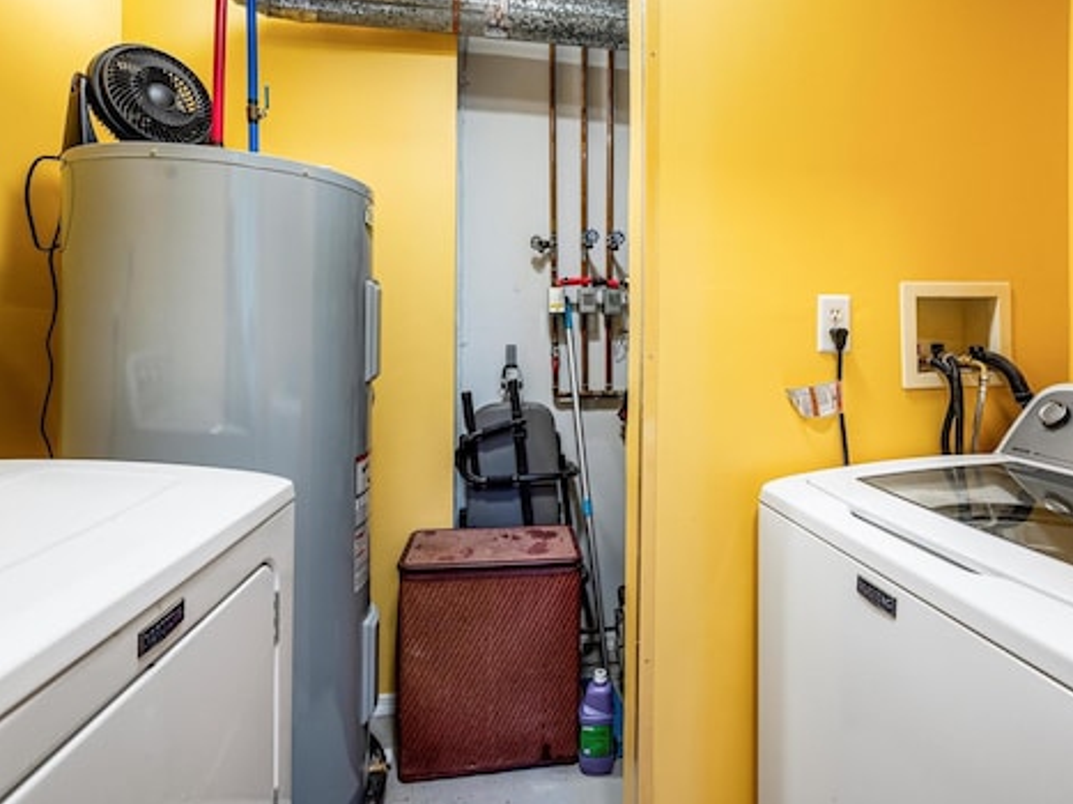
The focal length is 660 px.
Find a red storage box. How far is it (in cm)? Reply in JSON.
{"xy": [488, 651], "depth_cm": 149.9}
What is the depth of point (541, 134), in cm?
194.5
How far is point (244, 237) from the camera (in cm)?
112.5
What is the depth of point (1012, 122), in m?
1.21
